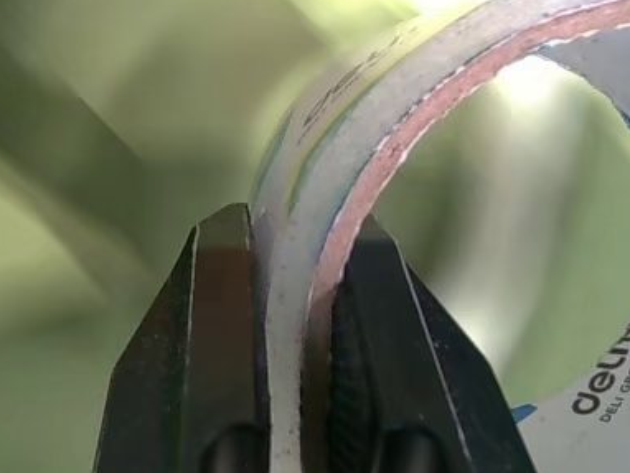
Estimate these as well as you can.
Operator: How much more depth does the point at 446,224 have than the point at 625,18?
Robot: About 4.1 inches
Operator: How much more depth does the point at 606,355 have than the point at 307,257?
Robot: About 2.6 inches
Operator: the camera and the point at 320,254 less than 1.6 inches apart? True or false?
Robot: False
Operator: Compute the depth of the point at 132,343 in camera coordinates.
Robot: About 2.6 inches
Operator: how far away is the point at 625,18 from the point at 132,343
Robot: About 2.4 inches
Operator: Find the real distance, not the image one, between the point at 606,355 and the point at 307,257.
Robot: About 3.5 inches
